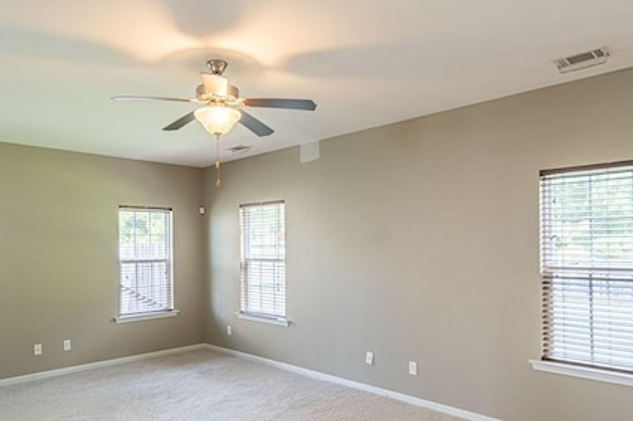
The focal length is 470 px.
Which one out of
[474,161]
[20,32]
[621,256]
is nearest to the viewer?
[20,32]

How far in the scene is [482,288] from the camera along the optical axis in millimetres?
3910

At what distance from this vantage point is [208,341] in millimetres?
6539

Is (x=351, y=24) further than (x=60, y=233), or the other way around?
(x=60, y=233)

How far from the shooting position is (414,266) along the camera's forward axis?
436cm

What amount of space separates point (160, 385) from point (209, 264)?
6.96ft

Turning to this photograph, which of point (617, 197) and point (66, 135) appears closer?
point (617, 197)

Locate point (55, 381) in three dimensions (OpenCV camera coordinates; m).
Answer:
(-2.85, 1.87, 4.87)

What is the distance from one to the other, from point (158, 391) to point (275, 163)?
287 cm

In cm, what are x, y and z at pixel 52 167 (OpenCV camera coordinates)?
(-304, -49, 528)

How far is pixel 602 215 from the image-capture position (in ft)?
11.2

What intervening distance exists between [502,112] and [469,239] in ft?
3.43

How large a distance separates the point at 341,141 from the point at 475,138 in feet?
4.83

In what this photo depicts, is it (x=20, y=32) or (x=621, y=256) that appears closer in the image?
(x=20, y=32)

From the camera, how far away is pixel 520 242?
372 centimetres

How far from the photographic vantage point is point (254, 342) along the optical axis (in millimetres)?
5855

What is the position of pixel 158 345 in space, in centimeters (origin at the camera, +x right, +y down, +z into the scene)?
(-212, 182, 609)

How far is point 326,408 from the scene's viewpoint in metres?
4.14

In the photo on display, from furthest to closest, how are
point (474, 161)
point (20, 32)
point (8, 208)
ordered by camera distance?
1. point (8, 208)
2. point (474, 161)
3. point (20, 32)

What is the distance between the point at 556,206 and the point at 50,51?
140 inches

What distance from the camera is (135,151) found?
556cm

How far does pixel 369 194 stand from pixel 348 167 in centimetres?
40

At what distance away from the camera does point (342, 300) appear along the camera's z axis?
4924 mm
